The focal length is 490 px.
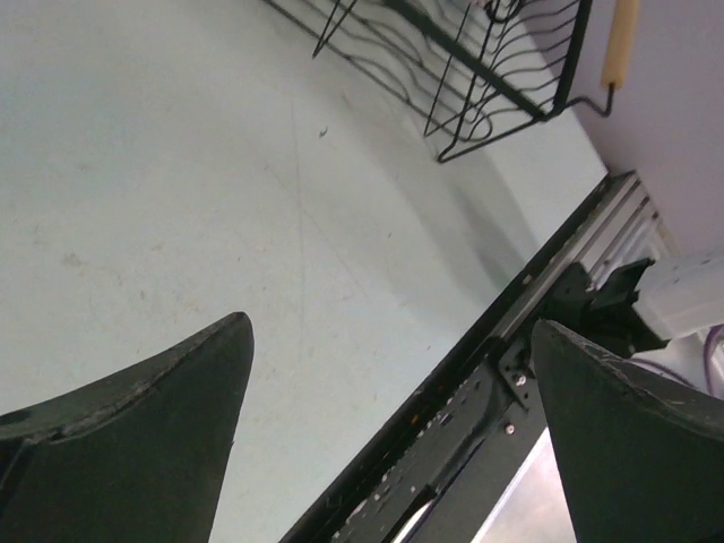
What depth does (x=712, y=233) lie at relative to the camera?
0.674 m

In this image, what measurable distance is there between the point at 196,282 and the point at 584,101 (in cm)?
54.9

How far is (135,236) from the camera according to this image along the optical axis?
14.98 inches

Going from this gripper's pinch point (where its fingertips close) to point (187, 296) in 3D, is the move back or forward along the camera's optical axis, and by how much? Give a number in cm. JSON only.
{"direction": "forward", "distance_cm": 24.1}

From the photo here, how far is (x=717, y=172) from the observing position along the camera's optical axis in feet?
2.038

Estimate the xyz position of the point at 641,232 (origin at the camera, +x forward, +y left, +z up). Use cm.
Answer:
(68.5, -41.2, 5.7)

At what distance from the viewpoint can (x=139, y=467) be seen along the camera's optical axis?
0.291 feet

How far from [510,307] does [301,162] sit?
0.937 feet

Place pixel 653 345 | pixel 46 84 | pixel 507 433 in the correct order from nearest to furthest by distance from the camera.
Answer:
1. pixel 46 84
2. pixel 653 345
3. pixel 507 433

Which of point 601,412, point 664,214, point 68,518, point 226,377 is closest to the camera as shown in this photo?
point 68,518

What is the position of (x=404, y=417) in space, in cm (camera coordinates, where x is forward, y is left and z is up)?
(46.7, -4.2, -14.2)

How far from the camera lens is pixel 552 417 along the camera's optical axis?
127mm

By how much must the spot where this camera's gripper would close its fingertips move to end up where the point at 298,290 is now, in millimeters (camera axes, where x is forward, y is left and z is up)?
(285, 64, 2)

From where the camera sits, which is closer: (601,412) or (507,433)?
(601,412)

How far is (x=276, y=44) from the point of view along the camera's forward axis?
1.511 ft

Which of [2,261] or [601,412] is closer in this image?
[601,412]

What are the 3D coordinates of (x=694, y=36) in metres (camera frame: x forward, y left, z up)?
(0.550, -0.396, 0.280)

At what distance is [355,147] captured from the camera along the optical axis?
0.484m

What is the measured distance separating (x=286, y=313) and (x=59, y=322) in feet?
0.537

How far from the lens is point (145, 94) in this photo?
0.400 m

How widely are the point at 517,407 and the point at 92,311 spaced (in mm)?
416

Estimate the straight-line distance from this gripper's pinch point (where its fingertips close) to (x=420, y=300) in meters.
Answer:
0.347

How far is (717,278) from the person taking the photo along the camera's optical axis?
0.357m

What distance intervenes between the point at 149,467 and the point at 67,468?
2.4 cm

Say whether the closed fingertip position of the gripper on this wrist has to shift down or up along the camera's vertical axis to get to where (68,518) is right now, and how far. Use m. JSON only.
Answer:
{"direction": "down", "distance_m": 0.017}

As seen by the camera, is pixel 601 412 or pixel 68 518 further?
pixel 601 412

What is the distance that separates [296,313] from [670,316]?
323 millimetres
